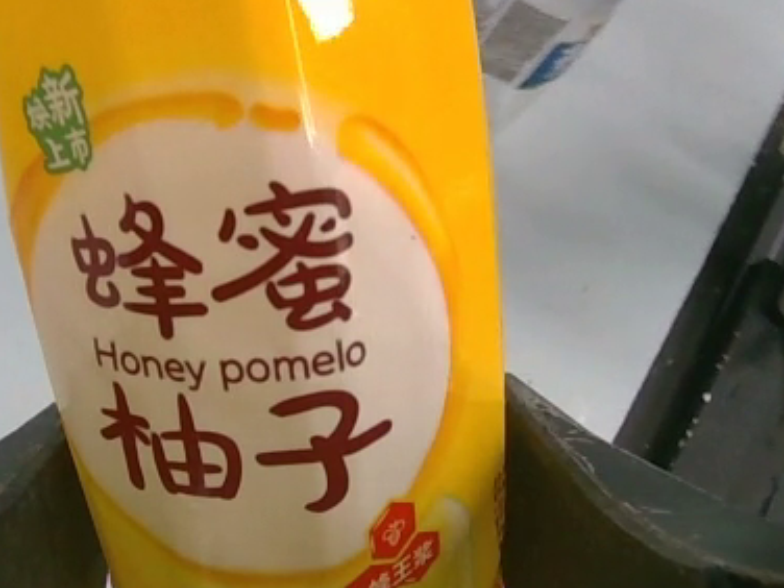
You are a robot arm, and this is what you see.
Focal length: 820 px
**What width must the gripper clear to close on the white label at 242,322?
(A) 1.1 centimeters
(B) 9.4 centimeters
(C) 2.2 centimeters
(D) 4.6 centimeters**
D

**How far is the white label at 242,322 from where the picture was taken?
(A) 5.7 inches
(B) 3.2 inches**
B

